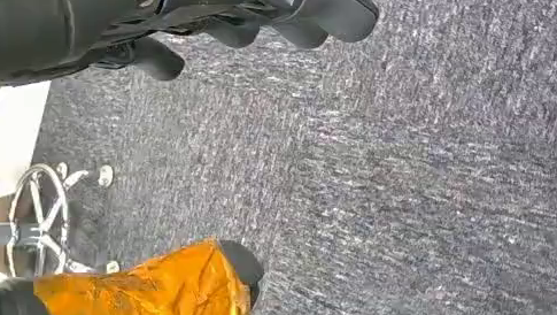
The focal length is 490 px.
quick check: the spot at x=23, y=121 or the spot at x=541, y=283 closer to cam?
The spot at x=541, y=283.
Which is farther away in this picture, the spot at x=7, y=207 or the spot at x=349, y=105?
The spot at x=7, y=207.
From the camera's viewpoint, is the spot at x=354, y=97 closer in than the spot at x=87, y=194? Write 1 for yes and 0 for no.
1
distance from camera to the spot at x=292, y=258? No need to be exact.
~64 centimetres.
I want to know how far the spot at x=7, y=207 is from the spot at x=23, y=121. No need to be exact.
~21 centimetres.
